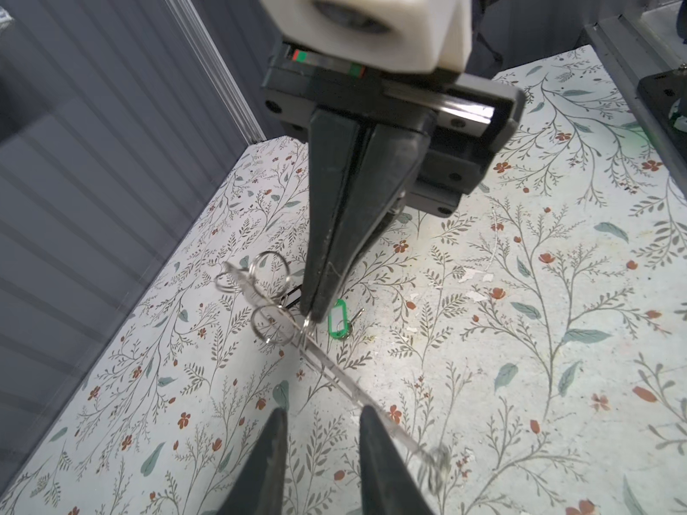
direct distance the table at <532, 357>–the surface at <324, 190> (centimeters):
22.7
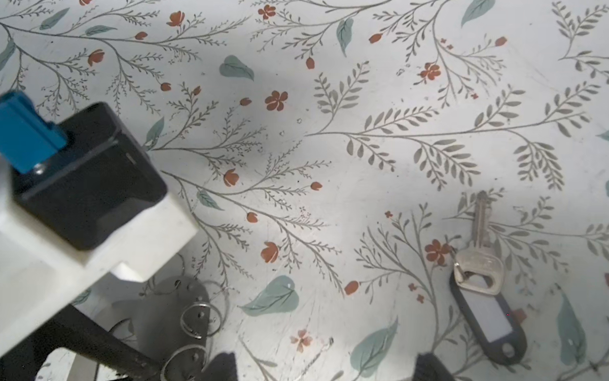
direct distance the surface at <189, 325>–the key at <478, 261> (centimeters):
16.5
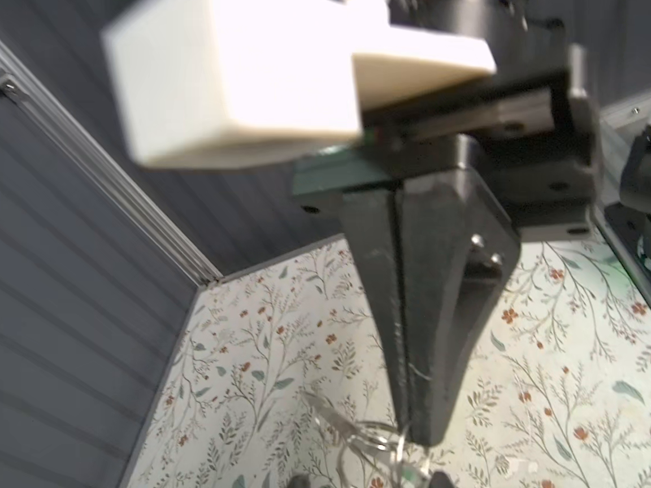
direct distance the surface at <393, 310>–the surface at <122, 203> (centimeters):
76.3
